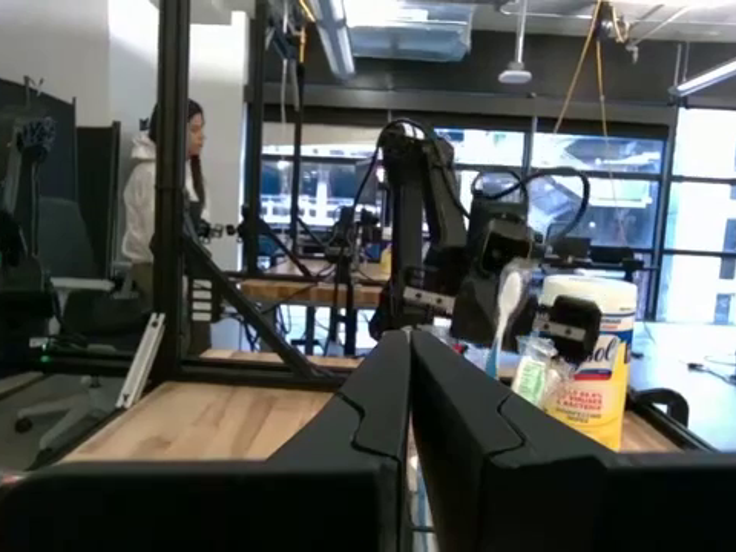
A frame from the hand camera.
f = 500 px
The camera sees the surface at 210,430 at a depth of sixty-two centimetres.
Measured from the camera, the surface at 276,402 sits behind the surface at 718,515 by sixty-eight centimetres.
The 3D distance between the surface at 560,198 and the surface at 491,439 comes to four hundred seventy-six centimetres.
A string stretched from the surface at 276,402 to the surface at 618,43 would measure four hundred ninety-four centimetres.
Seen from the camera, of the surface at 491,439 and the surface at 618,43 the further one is the surface at 618,43.
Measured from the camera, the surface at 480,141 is four hundred sixty-four centimetres away.
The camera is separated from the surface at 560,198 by four hundred forty-five centimetres.
